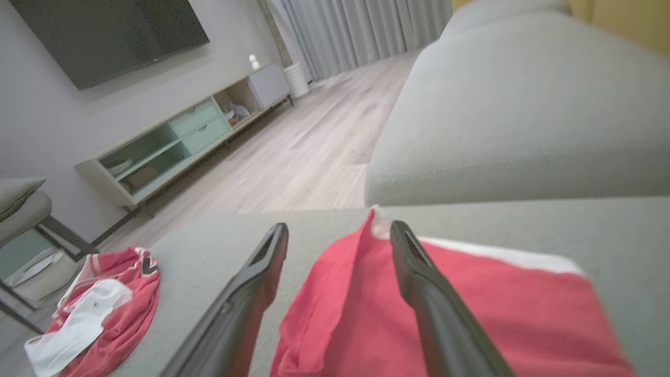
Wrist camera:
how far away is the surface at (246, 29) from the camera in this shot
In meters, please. About 2.83 m from the camera.
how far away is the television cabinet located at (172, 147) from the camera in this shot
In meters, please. About 2.02 m from the camera.
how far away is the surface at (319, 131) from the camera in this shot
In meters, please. About 1.91 m from the camera.
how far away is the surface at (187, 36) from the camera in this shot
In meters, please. About 2.21 m from the camera.
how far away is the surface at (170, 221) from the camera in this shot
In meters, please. About 1.62 m from the camera.
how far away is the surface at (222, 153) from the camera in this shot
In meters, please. About 2.47 m from the camera.
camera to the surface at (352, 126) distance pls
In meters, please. Depth: 1.73 m.
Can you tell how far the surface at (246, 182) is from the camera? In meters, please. It's roughly 1.65 m from the lens.
